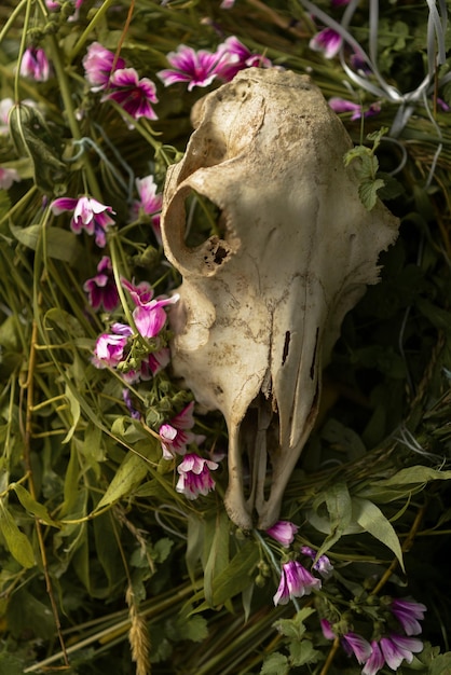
Tell me the distance from the camera to the animal skull at (265, 269). Round it.
About 0.57 meters.
Checking: how far is the purple flower at (191, 67) from my camera right now? Round it.
About 0.64 meters.
Compute the depth of the flower cluster at (209, 64) in camera coordinates. Round it.
About 0.64 meters.
How far away does the green leaf at (215, 551) sit from the point where this was shot? Round it.
About 0.63 meters.
How far from the camera would you say the spot at pixel (217, 36) is? Round it.
About 0.67 meters.
What's the distance to the spot at pixel (247, 80) from the camera position? Round it.
About 0.59 meters.
Estimate how far the animal skull at (265, 269) lies from the flower cluster at (209, 64) in the physical scene. Round it.
About 0.14 meters.
